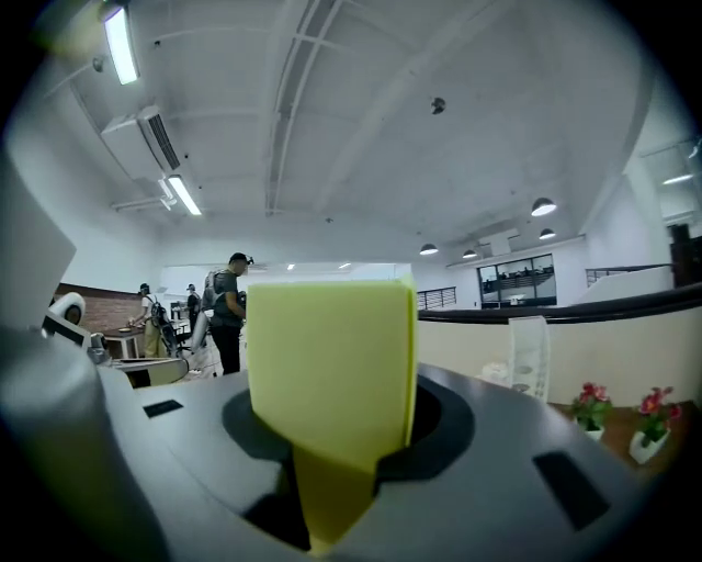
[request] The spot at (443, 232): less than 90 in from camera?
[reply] No
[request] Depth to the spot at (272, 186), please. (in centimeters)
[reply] The camera is separated from the spot at (272, 186) by 287.8 cm.
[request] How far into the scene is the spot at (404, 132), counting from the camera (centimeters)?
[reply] The estimated depth of the spot at (404, 132) from the camera is 199.5 cm.
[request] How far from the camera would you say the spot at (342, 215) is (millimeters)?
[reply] The distance between the lens and the spot at (342, 215) is 4697 mm.
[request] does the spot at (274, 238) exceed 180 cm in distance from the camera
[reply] Yes
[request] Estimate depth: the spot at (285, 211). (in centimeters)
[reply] The range from the camera to the spot at (285, 211) is 377.5 cm.
